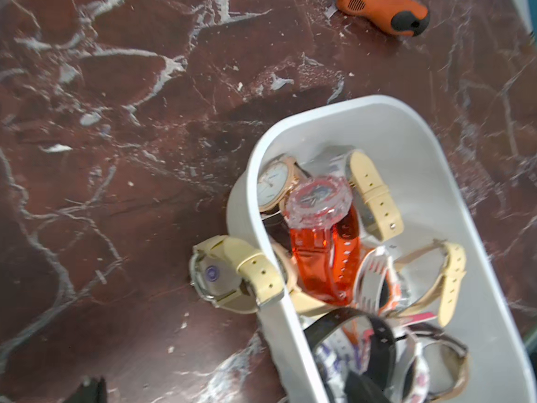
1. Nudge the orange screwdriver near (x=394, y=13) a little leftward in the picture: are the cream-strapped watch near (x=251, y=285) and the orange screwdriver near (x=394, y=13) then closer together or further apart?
closer together
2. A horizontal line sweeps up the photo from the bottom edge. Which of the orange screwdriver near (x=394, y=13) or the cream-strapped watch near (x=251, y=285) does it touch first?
the cream-strapped watch
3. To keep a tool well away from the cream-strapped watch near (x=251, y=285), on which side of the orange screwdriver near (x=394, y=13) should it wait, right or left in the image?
right
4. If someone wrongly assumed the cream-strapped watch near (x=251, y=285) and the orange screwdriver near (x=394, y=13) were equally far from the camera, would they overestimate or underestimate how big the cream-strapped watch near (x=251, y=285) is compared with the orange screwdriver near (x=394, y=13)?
overestimate
